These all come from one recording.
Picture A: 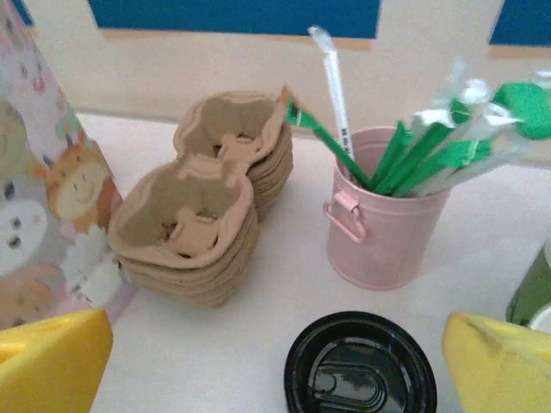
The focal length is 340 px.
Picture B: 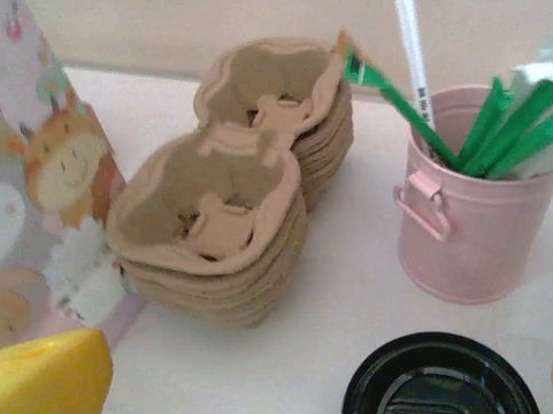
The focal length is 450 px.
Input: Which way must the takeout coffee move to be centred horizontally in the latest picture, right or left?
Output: Left.
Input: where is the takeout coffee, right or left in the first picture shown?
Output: Right.
